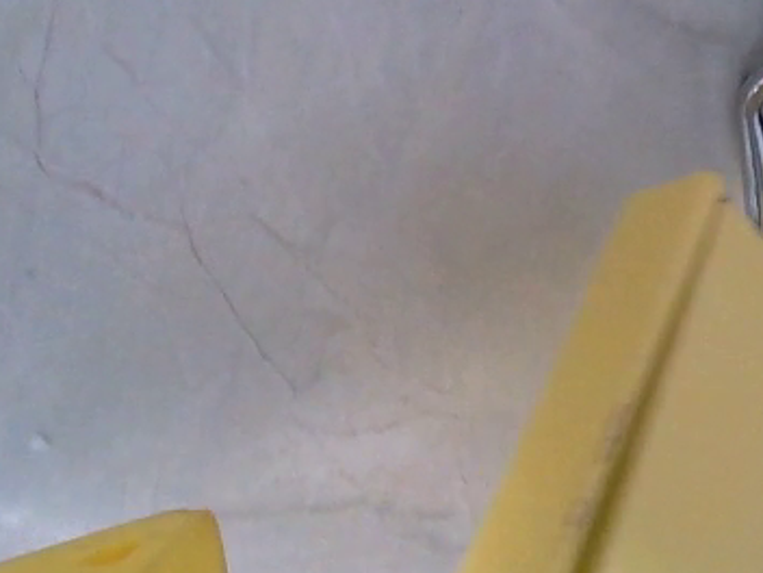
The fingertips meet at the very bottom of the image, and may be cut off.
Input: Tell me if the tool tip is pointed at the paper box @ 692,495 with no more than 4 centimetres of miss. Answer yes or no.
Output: No.
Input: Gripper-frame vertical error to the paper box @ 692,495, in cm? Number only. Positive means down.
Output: 5.2
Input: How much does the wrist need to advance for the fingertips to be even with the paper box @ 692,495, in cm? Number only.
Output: 6.5
